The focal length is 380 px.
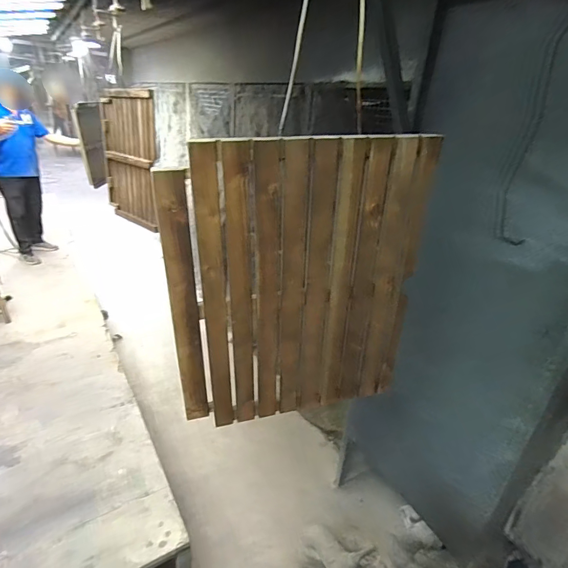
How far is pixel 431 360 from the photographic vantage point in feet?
5.19

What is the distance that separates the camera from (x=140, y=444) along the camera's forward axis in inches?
74.34

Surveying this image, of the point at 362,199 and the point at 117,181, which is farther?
the point at 117,181

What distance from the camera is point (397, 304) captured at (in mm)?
1010

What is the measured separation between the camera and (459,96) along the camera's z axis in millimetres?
1290

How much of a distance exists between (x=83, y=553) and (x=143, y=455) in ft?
1.48

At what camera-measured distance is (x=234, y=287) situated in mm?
843

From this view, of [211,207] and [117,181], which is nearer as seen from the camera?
[211,207]

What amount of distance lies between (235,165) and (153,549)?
154.1cm

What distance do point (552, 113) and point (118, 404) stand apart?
7.536 ft

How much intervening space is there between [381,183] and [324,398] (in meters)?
0.63

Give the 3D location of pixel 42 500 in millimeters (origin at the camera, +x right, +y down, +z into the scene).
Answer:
(-1026, 920, 1615)

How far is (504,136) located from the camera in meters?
1.16

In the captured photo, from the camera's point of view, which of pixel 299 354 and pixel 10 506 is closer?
pixel 299 354

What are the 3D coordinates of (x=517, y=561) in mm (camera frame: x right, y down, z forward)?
(1064, 1262, 1733)

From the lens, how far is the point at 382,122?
1.92 metres

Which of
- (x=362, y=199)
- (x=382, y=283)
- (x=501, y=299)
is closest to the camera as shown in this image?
(x=362, y=199)

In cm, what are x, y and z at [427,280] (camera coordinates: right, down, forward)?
(58.0, -1.6, 153.8)

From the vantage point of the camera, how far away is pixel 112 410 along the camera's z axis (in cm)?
210.4

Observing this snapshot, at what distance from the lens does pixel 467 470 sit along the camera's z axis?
1.52 m

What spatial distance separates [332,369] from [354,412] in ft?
3.75

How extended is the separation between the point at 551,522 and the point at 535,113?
5.371ft

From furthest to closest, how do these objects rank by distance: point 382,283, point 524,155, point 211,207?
point 524,155 > point 382,283 > point 211,207
